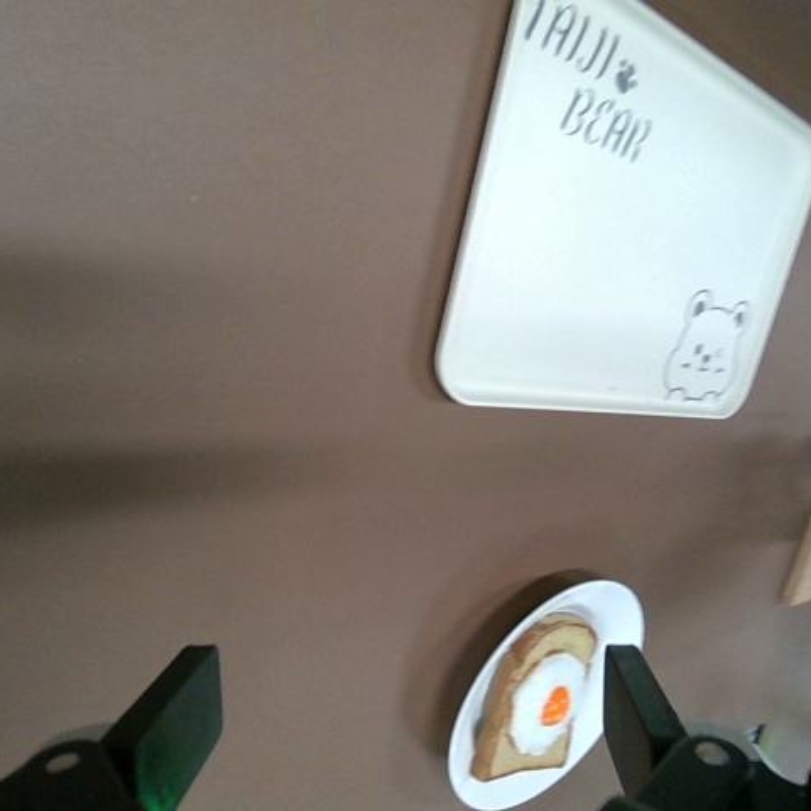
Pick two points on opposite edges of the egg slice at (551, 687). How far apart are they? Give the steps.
Physical span ≈ 8.9 cm
Edge pixels: (520, 751), (568, 654)
Apparent span = √((568 - 520)² + (751 - 654)²) = 108 px
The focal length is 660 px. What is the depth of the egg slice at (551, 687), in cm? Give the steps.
Distance from the camera = focal length · physical span / apparent span = 660 · 8.9 / 108 = 54.4 cm
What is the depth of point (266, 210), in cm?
31.4
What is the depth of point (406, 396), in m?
0.401
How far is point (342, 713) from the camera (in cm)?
45.5
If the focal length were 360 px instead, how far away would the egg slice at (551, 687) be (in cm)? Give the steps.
Distance from the camera = focal length · physical span / apparent span = 360 · 8.9 / 108 = 29.7 cm
